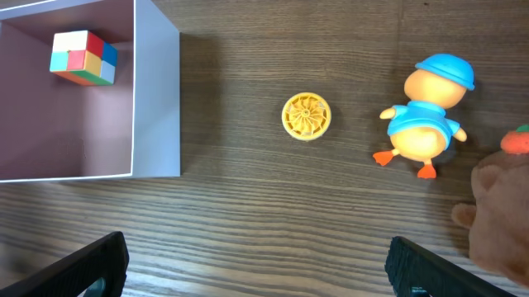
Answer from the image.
### From the spot where the gripper fingertips meet, where is the yellow disc? I want three numbers in mm, along the camera axes x forward, y left, z up.
187, -47, 68

### Starting at the gripper's fingertips, how far do you go along each camera axis (x forward, y left, z up) to get to the duck? Answer in mm as x, y, z.
145, -144, 49

### If the camera's axes are x forward, y left, z up, what are the coordinates of the blue hat relative to the camera, in mm?
239, -168, 73

### Compute the offset of the brown plush from the fingertips (where they meet when closed) in the camera frame, x forward, y left, z up, in mm.
130, -197, -26

